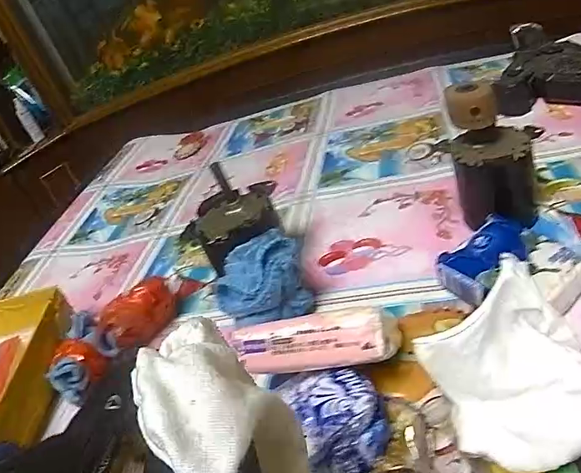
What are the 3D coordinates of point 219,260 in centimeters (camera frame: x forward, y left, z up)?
(34.2, 4.7, -1.6)

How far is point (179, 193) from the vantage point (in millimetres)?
590

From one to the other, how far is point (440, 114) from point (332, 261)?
0.845ft

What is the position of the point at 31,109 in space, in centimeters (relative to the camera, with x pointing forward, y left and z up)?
(158.0, 86.9, 47.1)

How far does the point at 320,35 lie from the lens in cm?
130.2

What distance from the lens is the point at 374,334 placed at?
9.07 inches

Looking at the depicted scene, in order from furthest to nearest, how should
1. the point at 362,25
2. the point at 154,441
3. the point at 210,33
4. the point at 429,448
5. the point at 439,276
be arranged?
the point at 210,33
the point at 362,25
the point at 439,276
the point at 429,448
the point at 154,441

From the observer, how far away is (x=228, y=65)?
4.531 ft

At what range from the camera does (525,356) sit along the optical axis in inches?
7.50

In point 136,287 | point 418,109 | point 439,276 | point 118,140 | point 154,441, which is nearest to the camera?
point 154,441

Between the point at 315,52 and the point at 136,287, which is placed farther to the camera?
the point at 315,52

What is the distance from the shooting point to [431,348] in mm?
254

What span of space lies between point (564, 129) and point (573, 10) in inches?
39.60

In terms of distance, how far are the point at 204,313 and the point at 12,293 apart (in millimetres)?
279

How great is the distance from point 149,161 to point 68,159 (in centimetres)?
106.0

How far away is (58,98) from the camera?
1545 mm

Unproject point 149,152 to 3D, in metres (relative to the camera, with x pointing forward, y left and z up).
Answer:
(0.751, 0.208, 0.131)

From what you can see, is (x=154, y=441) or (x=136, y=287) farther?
(x=136, y=287)

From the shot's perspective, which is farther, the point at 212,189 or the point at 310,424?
the point at 212,189

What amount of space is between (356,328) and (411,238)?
0.146 meters

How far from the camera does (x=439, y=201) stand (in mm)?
389

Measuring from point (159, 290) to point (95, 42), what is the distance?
4.649ft

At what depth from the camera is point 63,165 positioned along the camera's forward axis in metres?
1.613
